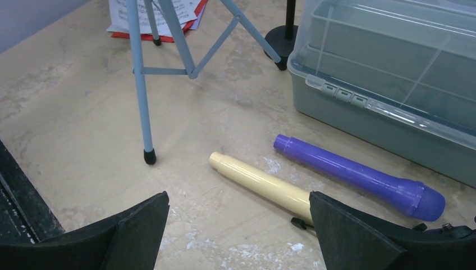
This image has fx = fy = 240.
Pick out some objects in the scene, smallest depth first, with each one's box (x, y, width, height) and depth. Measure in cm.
1. clear plastic storage box: [287, 0, 189, 187]; 26.9 cm
2. purple microphone: [274, 134, 172, 88]; 30.2 cm
3. blue metal tripod: [127, 0, 155, 165]; 32.3 cm
4. cream cylindrical tube: [209, 152, 104, 72]; 33.0 cm
5. black round stand: [265, 0, 33, 70]; 52.0 cm
6. red folder: [111, 0, 97, 43]; 61.8 cm

